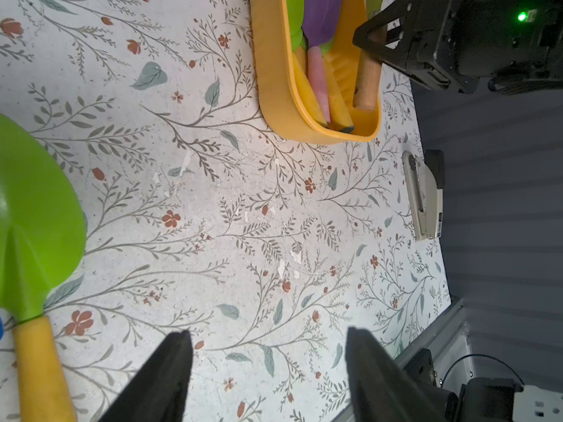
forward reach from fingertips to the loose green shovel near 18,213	8.1 cm
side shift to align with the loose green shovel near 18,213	left by 14.5 cm
